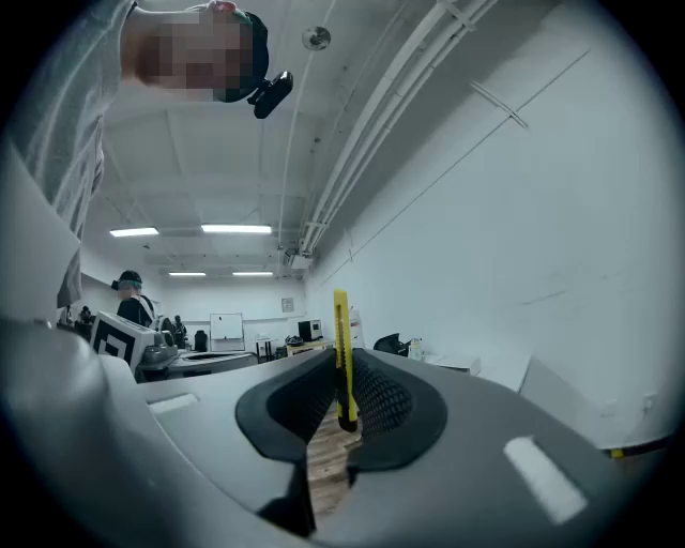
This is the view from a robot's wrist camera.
Question: Where in the image can you see a thin yellow utility knife?
Answer: column 341, row 353

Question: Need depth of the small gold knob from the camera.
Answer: No small gold knob in view, so I can't say.

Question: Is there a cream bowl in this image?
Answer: no

